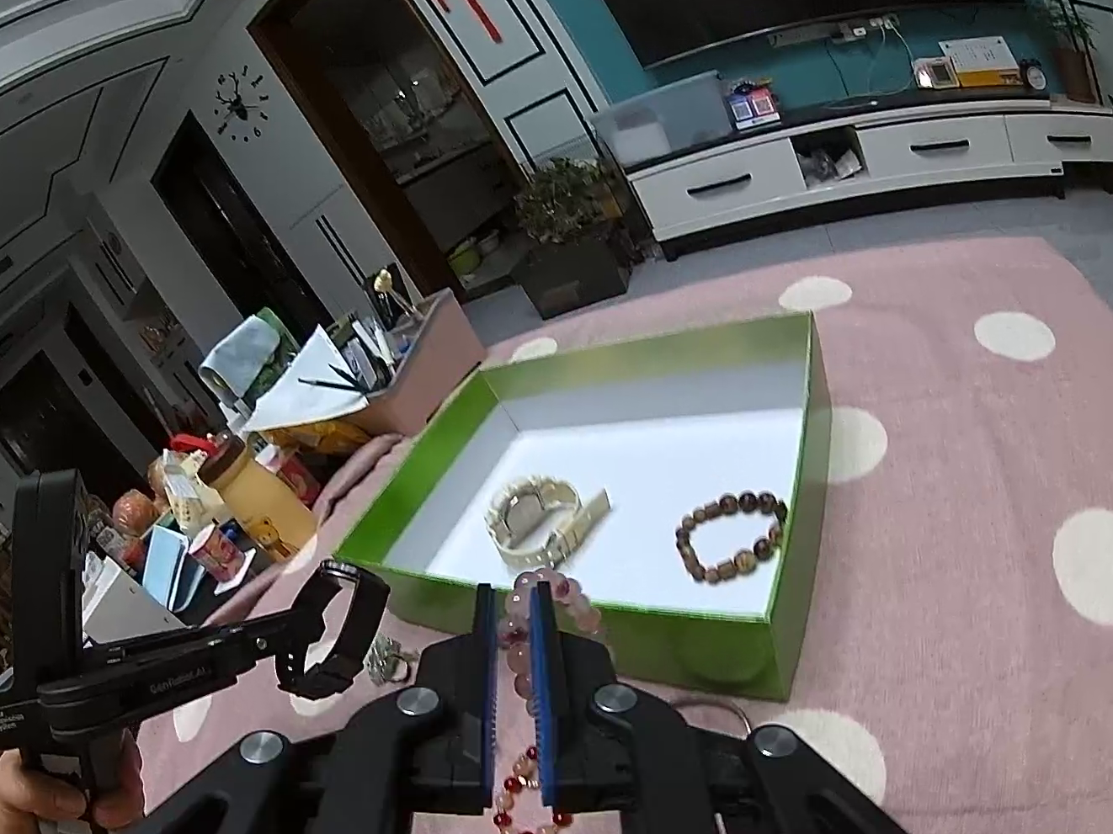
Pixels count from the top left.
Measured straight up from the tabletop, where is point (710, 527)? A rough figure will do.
~0 inches
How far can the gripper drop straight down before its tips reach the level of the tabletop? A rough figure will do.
~5 inches
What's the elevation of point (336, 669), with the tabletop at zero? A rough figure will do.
~4 inches
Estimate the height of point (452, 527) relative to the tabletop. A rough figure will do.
~0 inches
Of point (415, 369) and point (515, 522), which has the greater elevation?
Point (415, 369)
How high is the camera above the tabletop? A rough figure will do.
~9 inches
